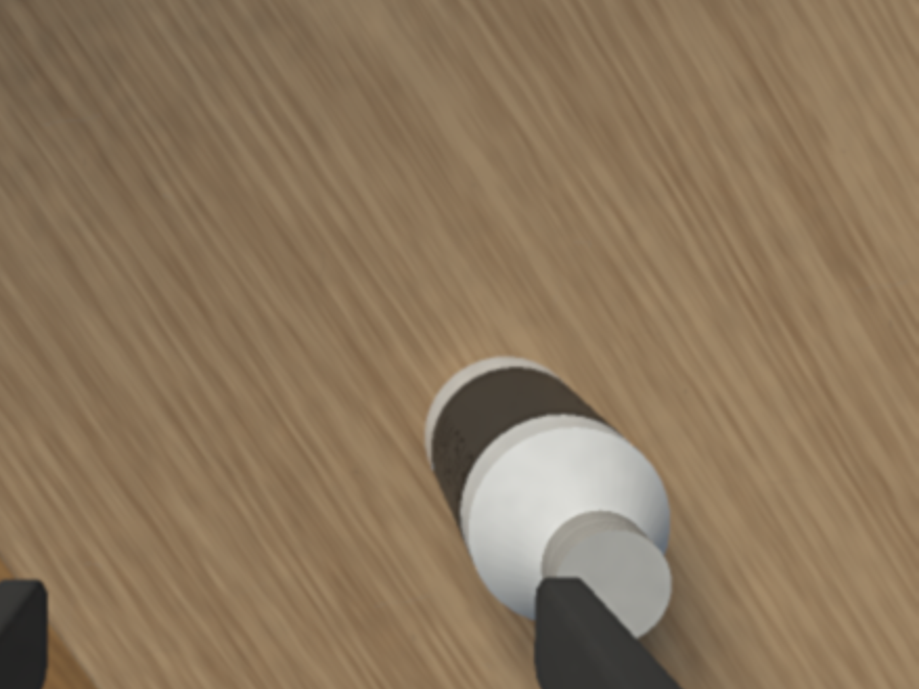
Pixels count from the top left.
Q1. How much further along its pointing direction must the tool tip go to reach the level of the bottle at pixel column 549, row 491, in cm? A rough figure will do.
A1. 13 cm.

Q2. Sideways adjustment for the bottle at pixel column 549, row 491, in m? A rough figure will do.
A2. Right by 0.07 m.

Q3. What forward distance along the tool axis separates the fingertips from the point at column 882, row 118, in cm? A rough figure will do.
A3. 23 cm.

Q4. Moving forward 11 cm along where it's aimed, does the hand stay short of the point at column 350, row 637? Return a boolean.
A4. True

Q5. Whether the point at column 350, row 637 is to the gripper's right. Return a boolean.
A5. True

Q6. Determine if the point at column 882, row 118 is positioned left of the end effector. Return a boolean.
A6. False

